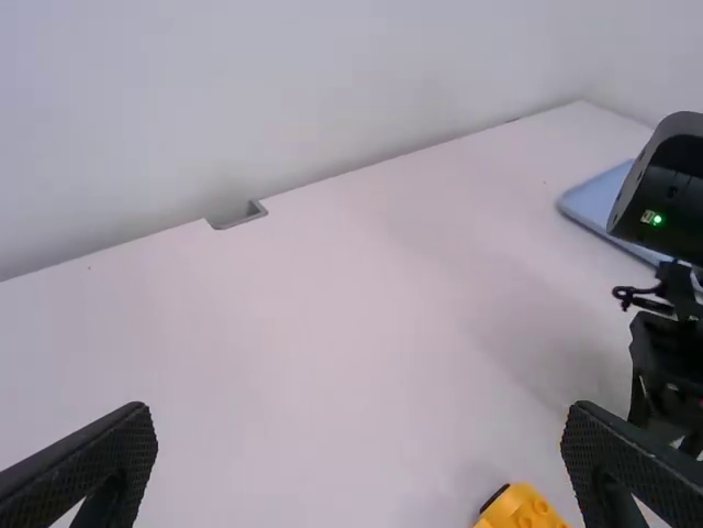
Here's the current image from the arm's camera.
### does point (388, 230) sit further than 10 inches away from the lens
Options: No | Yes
Yes

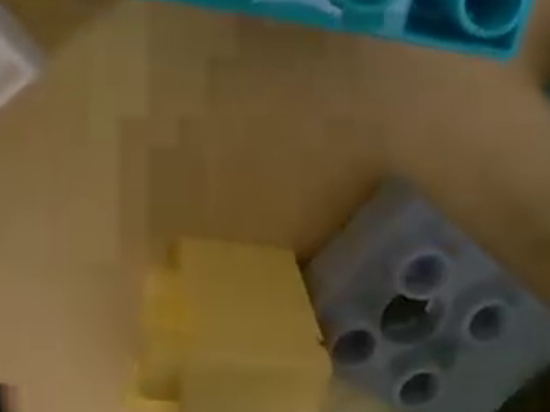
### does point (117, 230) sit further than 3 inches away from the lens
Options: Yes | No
Yes

